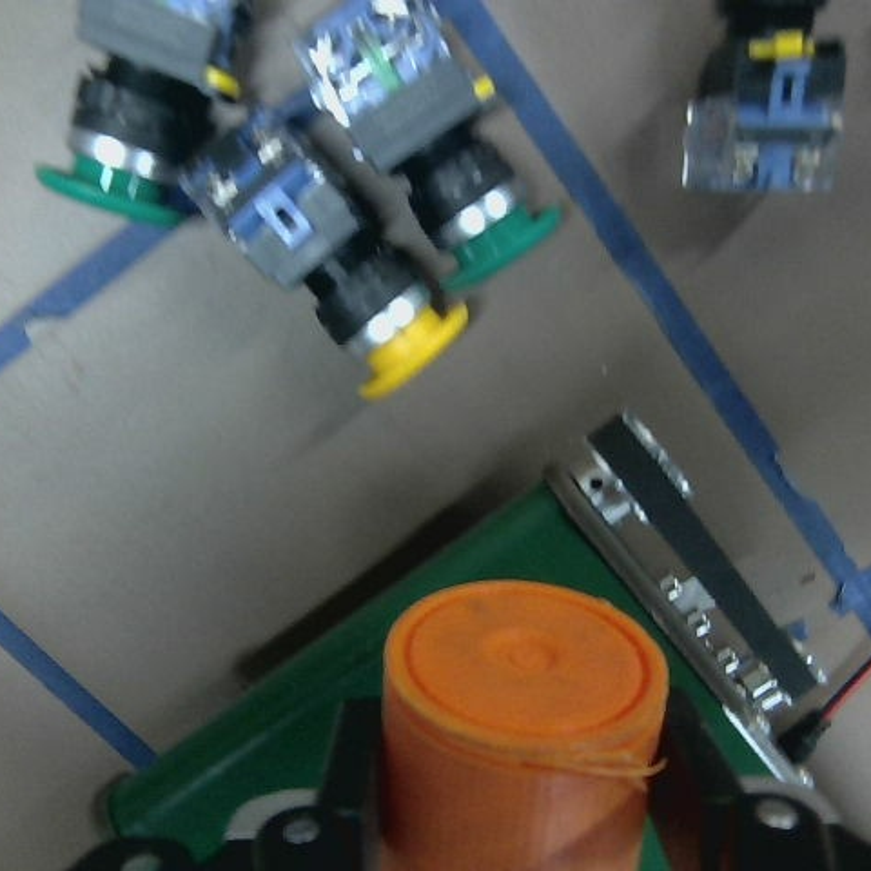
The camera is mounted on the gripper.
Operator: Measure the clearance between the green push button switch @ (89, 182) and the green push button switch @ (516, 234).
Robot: 7.0 cm
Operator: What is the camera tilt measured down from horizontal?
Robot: 72°
